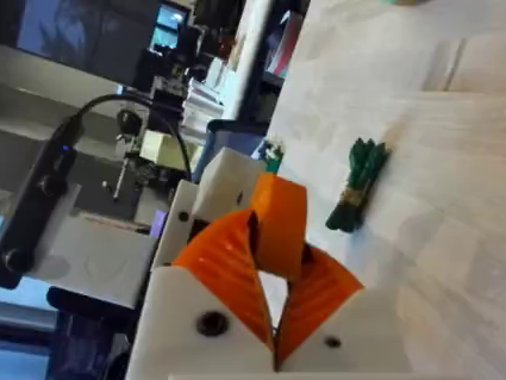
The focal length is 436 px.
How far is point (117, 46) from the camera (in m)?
6.898
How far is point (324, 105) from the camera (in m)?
0.641
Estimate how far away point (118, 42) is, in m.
6.878
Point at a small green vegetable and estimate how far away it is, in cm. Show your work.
Location: (355, 185)
Edge pixels: (343, 230), (373, 141)
Span in the image = sqrt((373 - 343)^2 + (230 - 141)^2) = 94 px
Physical span: about 9.6 cm
Distance from the camera = focal length * physical span / span in the image = 436 * 9.6 / 94 = 44.5 cm
